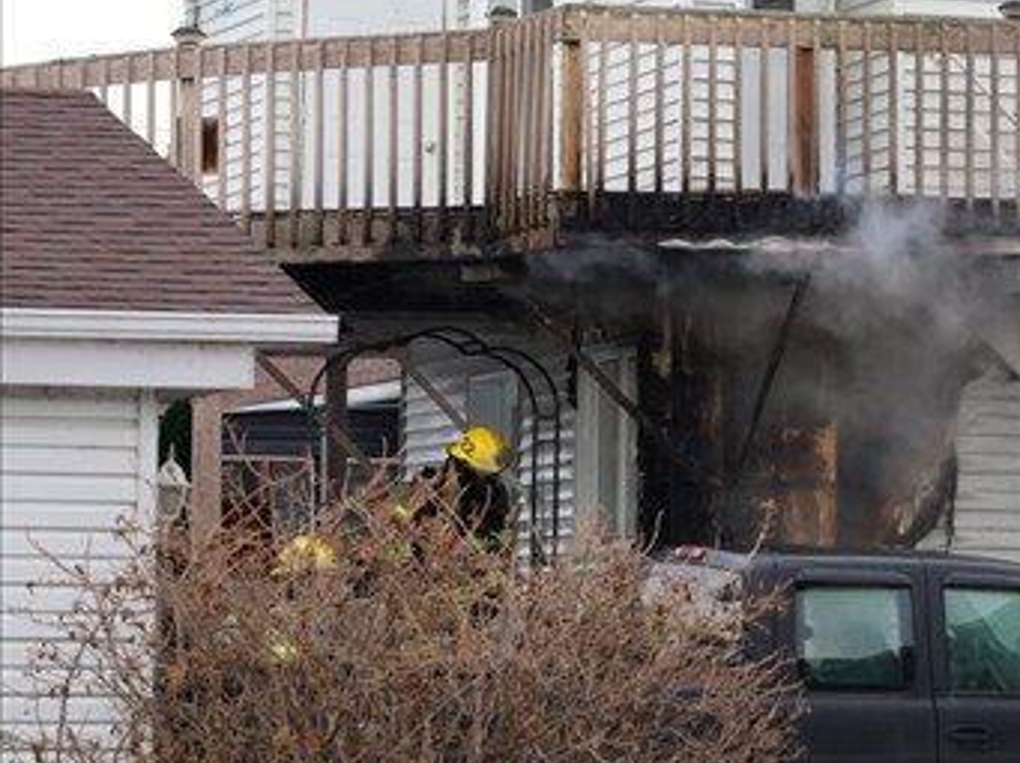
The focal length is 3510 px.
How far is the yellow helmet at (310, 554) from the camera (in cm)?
1285.9
